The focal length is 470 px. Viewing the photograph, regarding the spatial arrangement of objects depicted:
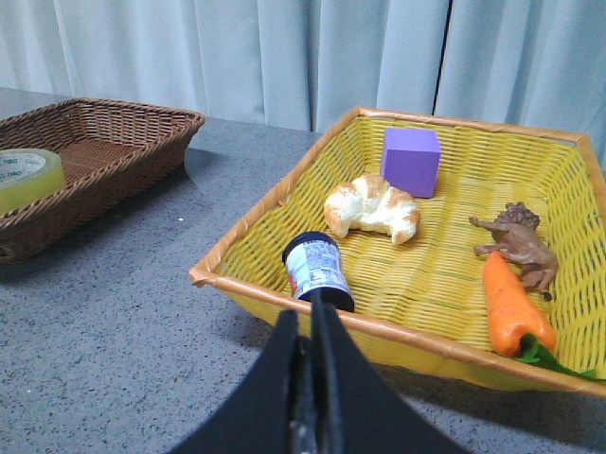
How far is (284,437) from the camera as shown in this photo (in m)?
0.065

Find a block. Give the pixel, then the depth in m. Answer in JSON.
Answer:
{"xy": [409, 161], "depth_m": 0.519}

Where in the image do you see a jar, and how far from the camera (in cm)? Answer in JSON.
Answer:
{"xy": [317, 270], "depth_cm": 35.1}

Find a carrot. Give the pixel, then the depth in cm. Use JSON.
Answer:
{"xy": [511, 303], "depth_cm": 33.7}

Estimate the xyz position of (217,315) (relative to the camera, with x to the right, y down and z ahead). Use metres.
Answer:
(-0.068, 0.082, 0.387)

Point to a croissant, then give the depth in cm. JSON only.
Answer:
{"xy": [371, 207], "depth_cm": 47.1}

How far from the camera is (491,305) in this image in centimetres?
35.3

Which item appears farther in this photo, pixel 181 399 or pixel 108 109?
pixel 108 109

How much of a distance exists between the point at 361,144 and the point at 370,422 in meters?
0.551

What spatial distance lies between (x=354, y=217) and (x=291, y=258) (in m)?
0.113

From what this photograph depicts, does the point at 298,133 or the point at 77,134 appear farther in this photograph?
the point at 298,133

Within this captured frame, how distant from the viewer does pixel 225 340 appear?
36.3 cm

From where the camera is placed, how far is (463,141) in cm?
58.0

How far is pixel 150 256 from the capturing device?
1.504ft

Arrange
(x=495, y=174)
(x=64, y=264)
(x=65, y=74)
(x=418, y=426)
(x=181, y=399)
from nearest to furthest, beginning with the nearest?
(x=418, y=426), (x=181, y=399), (x=64, y=264), (x=495, y=174), (x=65, y=74)

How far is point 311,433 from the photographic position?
3.85 inches

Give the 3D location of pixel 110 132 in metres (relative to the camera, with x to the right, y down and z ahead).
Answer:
(-0.281, -0.124, 0.696)

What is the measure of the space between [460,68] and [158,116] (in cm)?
43.2

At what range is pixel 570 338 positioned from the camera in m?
0.337

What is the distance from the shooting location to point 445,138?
0.585 meters
